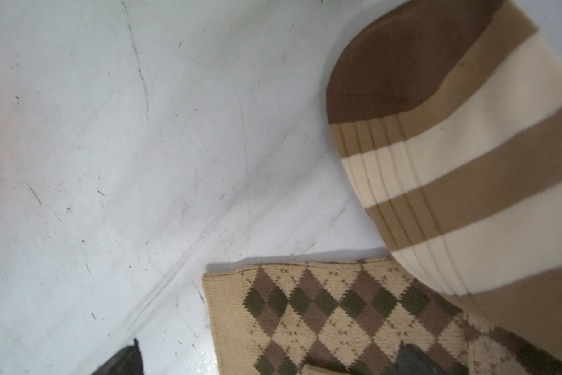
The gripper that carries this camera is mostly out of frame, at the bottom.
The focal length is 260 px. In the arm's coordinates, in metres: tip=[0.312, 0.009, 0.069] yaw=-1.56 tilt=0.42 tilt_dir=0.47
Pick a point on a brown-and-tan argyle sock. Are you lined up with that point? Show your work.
Brown-and-tan argyle sock: pixel (330, 316)
Where the gripper would land: (287, 299)
Error right in the picture ≈ 0.025 m
Error up in the picture ≈ -0.007 m
Picture right, in the arm's axes = (cos(yaw), sin(yaw)) = (cos(-1.56), sin(-1.56)) = (0.011, -1.000)
Picture up, in the arm's axes = (-sin(yaw), cos(yaw)) = (1.000, 0.011)
Move = error right × picture right + error up × picture up = 0.025 × (0.011, -1.000) + (-0.007) × (1.000, 0.011) = (-0.007, -0.025) m
New position = tip + move = (0.312, 0.009) + (-0.007, -0.025) = (0.305, -0.016) m
Length of the move = √((-0.007)² + (-0.025)²) = 0.026 m
Lined up (within 0.02 m)? 0.026 ≥ 0.02, so no
